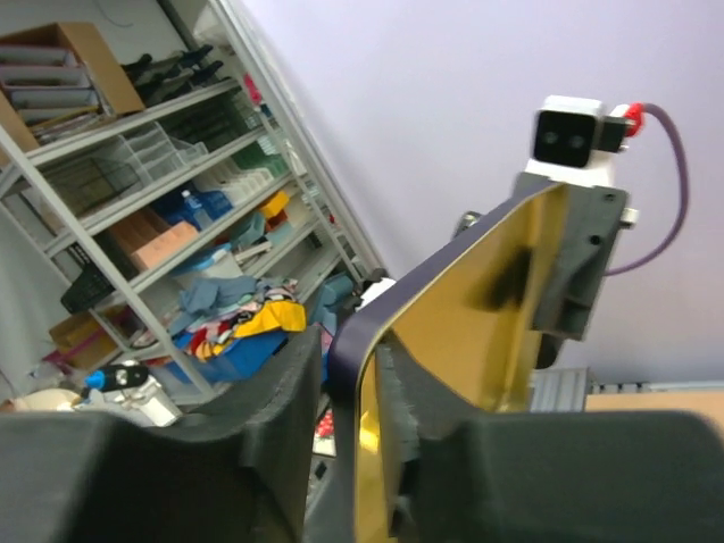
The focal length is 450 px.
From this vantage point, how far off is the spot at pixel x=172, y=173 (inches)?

82.4 in.

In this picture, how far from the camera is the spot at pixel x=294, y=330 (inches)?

80.2 in.

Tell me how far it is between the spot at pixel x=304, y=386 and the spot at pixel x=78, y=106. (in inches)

86.6 in.

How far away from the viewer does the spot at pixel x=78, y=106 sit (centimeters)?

184.3 cm.

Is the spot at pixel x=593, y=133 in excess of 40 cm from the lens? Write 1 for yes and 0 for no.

0

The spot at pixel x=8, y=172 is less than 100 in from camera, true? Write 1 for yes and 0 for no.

1

